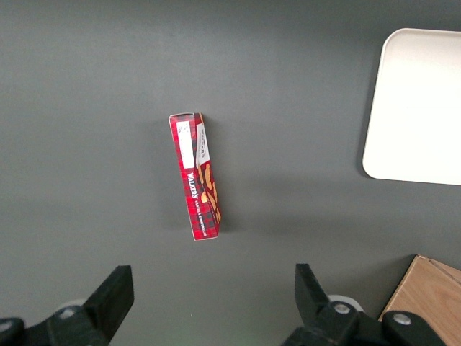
Q1. The box at [188, 126]: offset from the fingertips, in the hand frame, in cm?
A1. left 5.5 centimeters, up 8.4 centimeters, forward 29.1 centimeters

